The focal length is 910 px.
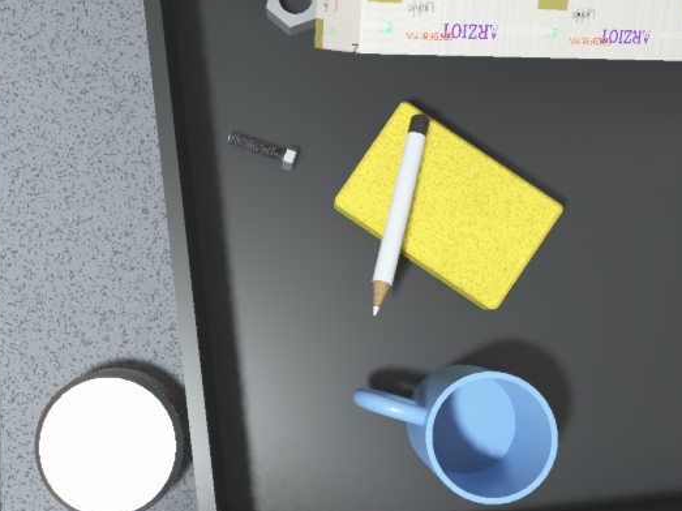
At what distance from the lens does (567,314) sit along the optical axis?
0.558 metres

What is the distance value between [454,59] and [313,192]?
0.389 ft

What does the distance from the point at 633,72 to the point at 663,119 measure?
0.111 feet

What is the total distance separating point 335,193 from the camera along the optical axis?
55.5 cm

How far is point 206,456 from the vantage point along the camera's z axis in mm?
469

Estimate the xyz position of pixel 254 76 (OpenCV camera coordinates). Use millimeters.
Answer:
(-53, -110, 558)

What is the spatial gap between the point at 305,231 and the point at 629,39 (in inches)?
8.13

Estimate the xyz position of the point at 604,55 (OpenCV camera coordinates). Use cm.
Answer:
(13.1, -10.0, 46.7)

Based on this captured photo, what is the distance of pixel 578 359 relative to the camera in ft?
1.824

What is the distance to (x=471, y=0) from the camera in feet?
1.409

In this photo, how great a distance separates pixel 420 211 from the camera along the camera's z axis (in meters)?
0.527

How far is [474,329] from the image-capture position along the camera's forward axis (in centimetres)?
55.4

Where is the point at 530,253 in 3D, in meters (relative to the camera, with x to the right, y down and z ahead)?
(0.107, -0.001, 0.529)

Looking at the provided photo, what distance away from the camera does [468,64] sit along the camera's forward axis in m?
0.566

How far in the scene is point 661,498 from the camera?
55.3 centimetres
